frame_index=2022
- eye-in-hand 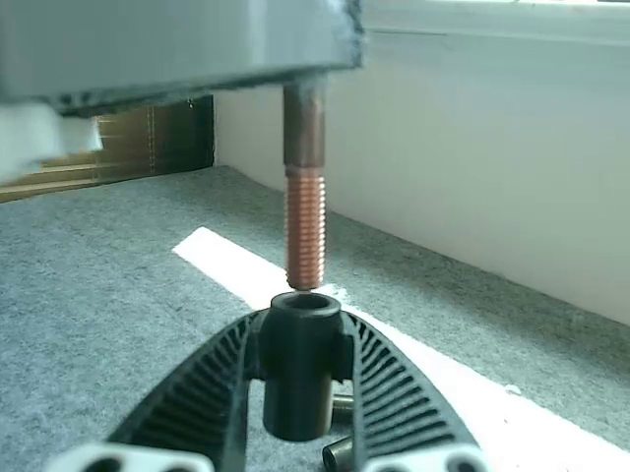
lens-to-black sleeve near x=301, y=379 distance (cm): 11.3
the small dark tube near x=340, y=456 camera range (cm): 25.0
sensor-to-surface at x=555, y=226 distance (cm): 44.7
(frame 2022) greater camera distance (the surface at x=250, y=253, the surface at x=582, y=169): surface at x=250, y=253
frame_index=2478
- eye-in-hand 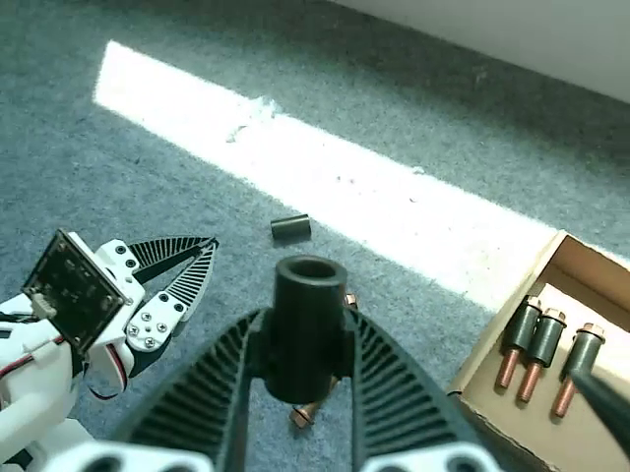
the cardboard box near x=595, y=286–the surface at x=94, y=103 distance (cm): 51.9
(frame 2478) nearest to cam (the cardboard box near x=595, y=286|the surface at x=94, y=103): cardboard box near x=595, y=286
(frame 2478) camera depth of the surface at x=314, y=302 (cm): 10.7
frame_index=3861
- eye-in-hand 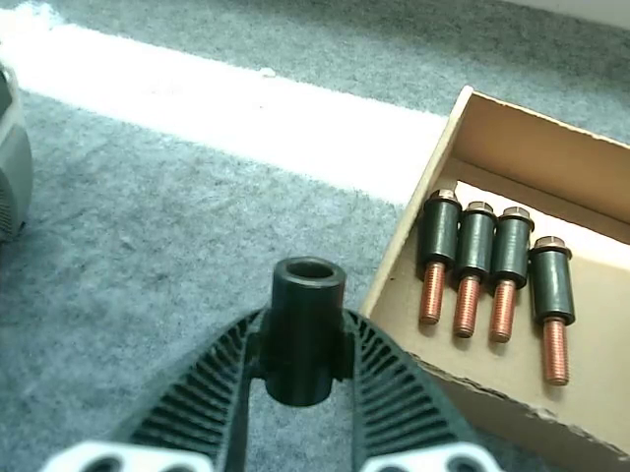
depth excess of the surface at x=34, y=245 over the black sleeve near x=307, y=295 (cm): 11.7
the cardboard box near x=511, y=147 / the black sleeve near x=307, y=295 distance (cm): 19.7
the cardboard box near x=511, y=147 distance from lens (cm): 25.6
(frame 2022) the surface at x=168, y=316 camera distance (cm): 37.9
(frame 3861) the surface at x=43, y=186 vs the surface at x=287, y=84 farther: surface at x=287, y=84
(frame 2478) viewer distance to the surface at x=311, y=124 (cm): 45.9
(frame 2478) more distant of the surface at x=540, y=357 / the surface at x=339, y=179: surface at x=339, y=179
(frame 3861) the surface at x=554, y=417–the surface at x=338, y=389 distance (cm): 8.5
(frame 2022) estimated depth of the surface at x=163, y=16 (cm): 6.3
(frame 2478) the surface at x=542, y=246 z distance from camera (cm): 38.9
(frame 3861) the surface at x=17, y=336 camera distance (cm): 19.8
